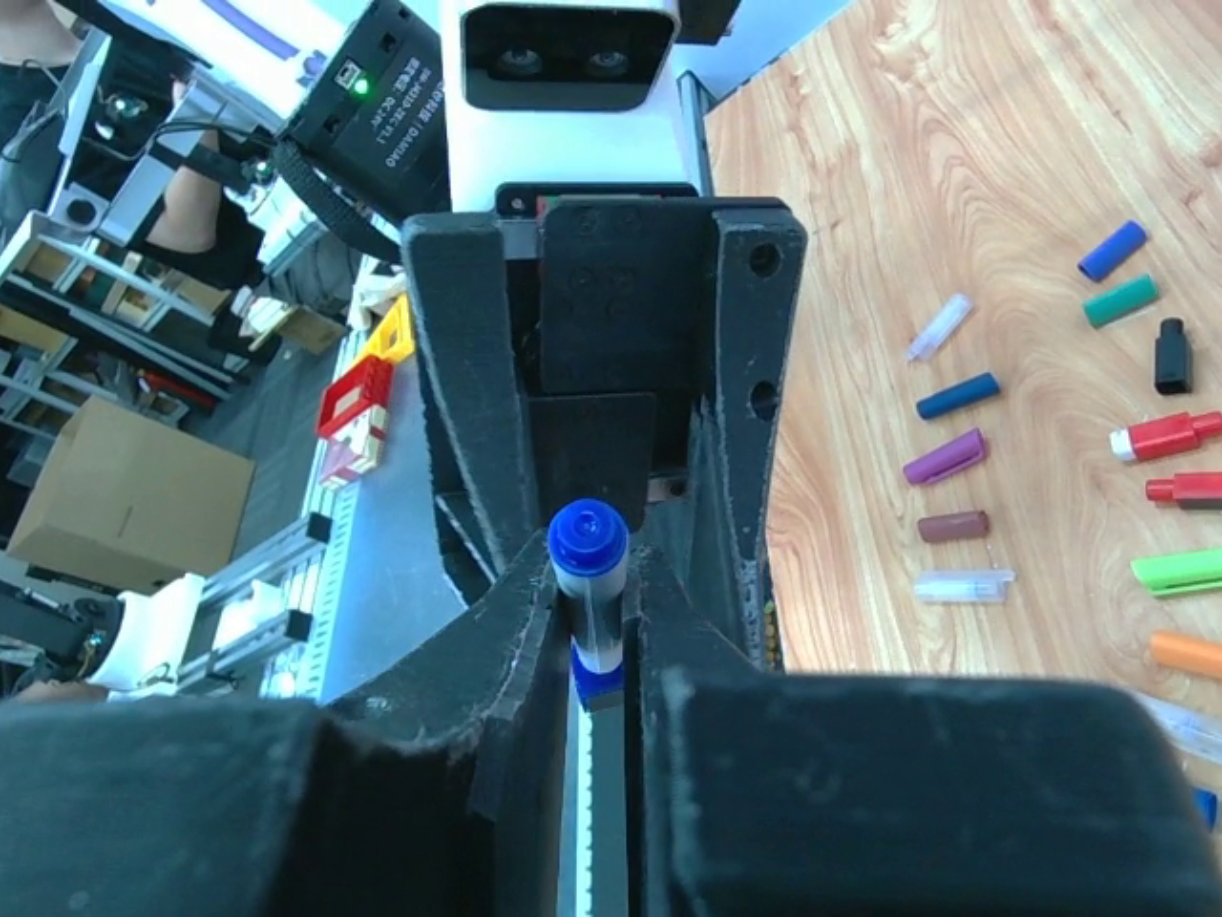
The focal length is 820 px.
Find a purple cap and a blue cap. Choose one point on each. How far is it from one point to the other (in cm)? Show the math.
Purple cap: at (965, 449), depth: about 40.0 cm
Blue cap: at (589, 539), depth: about 11.1 cm
Gap in the image plane: about 16.9 cm
Depth gap = 40.0 - 11.1 = 28.9 cm
Straight-line distance = sqrt(gap in the image plane^2 + depth gap^2) = sqrt(16.9^2 + 28.9^2) = 33.5 cm
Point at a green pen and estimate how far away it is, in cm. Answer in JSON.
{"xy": [1217, 568], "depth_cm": 30.8}
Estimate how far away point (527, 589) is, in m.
0.11
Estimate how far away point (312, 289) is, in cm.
160.2
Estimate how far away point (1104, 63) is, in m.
0.45
